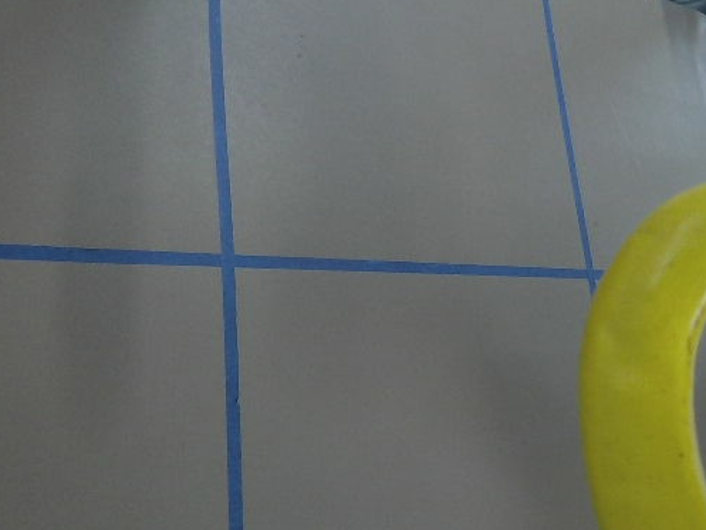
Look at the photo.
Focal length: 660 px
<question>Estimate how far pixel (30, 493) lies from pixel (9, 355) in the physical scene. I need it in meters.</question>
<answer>About 0.084 meters.</answer>
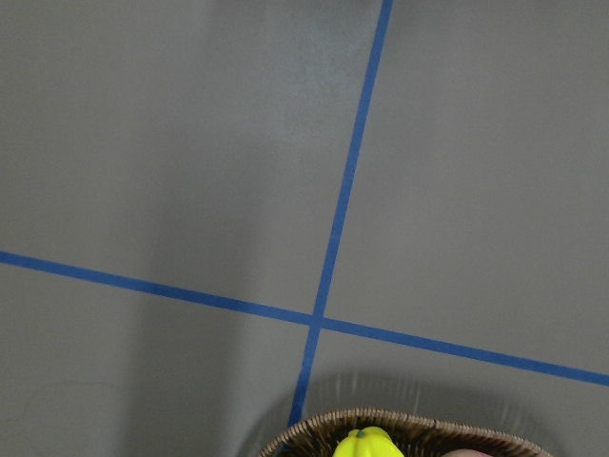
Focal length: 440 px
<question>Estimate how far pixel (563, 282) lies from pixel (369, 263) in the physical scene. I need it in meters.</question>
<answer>About 0.185 meters.</answer>
